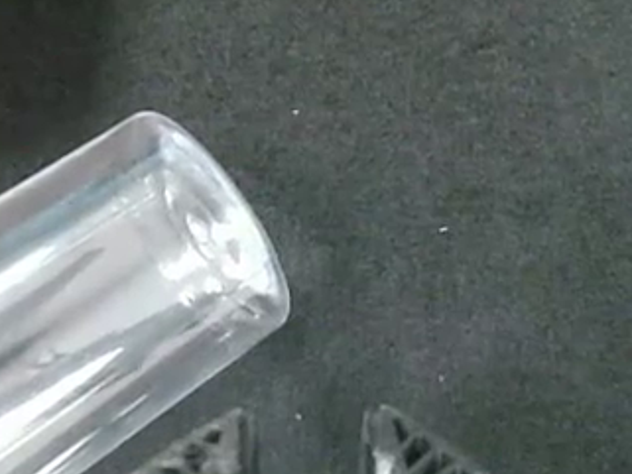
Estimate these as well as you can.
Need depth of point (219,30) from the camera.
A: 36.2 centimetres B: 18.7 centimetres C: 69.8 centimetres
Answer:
B
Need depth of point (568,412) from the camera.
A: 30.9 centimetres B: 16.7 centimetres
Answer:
B
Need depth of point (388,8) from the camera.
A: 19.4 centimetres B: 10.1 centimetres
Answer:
A
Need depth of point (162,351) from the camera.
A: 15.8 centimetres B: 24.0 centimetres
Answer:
A
